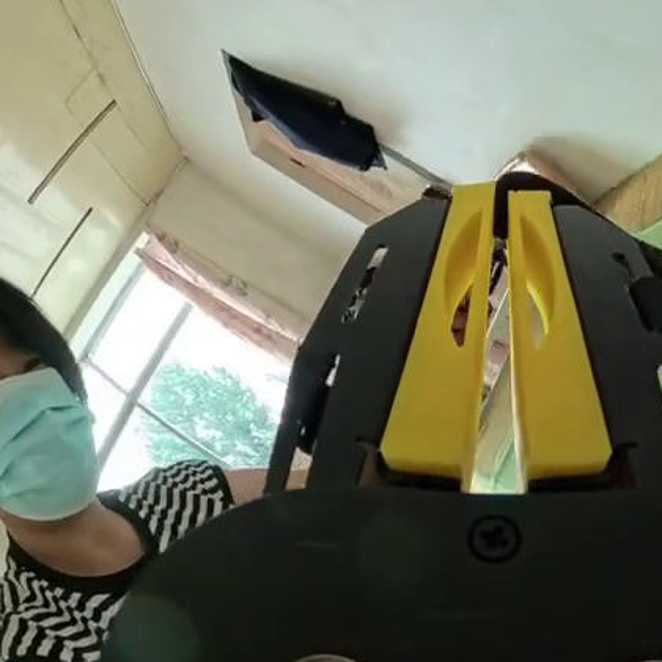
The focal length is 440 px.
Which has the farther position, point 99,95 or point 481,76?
point 99,95

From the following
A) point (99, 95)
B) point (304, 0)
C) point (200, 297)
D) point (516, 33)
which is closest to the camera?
point (516, 33)

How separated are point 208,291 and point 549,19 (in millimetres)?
3772

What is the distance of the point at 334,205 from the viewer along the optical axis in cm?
310.4

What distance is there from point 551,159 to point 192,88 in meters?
2.450

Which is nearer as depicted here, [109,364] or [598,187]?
[598,187]

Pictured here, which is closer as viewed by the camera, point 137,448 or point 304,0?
point 304,0

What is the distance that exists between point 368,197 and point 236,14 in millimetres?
1481

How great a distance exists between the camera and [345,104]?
73.88 inches

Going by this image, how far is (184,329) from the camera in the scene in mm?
4373

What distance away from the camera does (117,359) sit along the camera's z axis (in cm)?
436.7

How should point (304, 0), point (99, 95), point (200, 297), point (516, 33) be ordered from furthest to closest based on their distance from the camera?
point (200, 297) > point (99, 95) > point (304, 0) > point (516, 33)

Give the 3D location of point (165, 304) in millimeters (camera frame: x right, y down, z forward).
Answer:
(-1654, -192, 4429)

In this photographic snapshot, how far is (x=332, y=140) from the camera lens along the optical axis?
199.4 centimetres

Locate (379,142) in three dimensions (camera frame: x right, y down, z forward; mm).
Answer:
(210, -913, 2026)

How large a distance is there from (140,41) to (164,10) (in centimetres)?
64.1

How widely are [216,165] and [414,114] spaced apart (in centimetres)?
276.7

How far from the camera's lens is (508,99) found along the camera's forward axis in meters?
1.281

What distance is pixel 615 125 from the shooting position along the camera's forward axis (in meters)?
1.090

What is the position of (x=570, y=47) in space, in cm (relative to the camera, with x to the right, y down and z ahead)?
(65.1, -79.5, 93.4)

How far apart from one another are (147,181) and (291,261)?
162.3cm

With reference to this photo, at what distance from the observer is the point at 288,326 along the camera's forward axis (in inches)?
160.30

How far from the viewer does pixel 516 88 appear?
3.969 feet
